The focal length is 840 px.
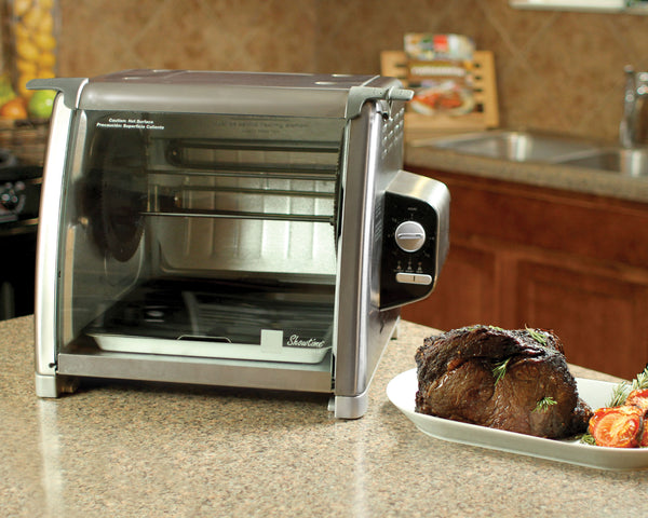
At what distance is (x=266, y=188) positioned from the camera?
1.06 meters

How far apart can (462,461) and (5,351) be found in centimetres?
63

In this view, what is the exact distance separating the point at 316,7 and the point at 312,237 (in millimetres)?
2239

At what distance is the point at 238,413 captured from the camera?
950 mm

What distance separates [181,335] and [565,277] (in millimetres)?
1349

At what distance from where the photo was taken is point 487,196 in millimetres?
2199

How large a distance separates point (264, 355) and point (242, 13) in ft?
7.25

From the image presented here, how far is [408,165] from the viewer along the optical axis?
7.88 feet

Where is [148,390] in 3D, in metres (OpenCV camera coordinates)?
(-0.21, 0.16, 1.01)

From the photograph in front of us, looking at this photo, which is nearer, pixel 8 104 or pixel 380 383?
pixel 380 383

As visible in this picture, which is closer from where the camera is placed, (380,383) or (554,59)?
(380,383)

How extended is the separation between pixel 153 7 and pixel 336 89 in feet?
6.49

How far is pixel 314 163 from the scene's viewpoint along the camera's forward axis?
40.4 inches

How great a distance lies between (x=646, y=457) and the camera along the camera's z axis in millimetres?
800

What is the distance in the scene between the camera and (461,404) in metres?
0.87

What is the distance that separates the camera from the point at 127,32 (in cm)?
266

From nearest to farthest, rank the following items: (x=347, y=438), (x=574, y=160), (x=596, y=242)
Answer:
(x=347, y=438) → (x=596, y=242) → (x=574, y=160)

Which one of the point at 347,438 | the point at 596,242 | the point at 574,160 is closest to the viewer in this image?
the point at 347,438

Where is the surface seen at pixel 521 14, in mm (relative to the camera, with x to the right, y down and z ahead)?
(627, -778, 2660)

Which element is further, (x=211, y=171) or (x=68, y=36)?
(x=68, y=36)

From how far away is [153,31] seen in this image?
2734 millimetres

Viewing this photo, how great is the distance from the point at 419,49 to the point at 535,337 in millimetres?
1993

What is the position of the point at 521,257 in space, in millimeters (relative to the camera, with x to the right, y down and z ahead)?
(509, -4, 2162)
